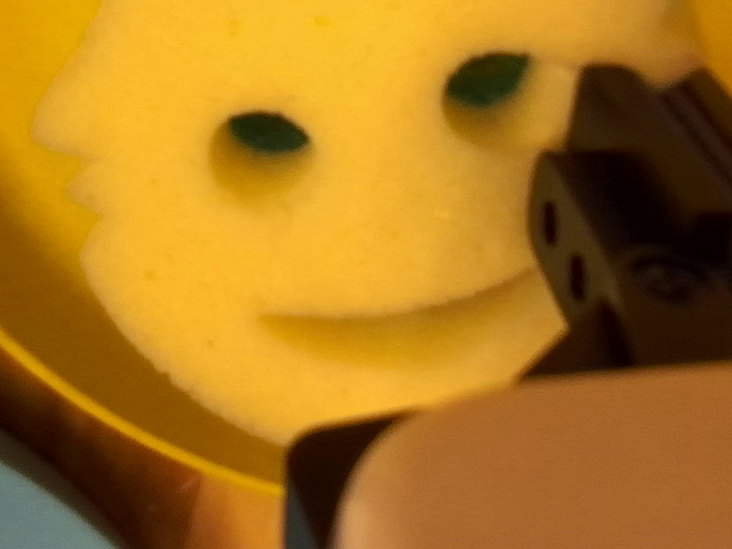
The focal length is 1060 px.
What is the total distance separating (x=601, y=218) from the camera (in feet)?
0.44

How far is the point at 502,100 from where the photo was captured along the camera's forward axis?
166 millimetres

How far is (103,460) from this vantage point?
9.47 inches

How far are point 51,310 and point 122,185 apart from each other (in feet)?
0.16

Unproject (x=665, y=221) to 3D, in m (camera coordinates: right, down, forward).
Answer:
(0.034, -0.006, 0.129)

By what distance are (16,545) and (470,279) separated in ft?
0.45

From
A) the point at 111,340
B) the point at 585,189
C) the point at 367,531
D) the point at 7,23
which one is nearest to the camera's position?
the point at 367,531

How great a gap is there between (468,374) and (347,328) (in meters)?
0.02

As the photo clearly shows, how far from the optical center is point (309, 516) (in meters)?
0.10

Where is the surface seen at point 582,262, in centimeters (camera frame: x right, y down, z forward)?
(2.6, -0.2, 13.5)

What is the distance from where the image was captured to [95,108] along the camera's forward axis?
153 mm

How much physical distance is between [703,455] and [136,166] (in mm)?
102

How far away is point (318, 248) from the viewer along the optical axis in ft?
0.55

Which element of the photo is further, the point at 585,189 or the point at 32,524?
the point at 32,524

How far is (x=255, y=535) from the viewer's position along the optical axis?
0.859ft

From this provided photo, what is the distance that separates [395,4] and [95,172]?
5.2 centimetres

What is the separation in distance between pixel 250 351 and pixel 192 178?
0.106ft

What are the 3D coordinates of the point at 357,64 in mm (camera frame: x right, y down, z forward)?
(-1, -30, 152)

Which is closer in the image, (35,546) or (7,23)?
(7,23)

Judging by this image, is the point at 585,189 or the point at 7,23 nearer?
the point at 585,189

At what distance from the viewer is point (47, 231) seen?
199 millimetres

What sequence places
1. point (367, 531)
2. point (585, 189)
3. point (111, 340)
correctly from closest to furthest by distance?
point (367, 531)
point (585, 189)
point (111, 340)

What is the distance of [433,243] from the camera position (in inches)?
6.58
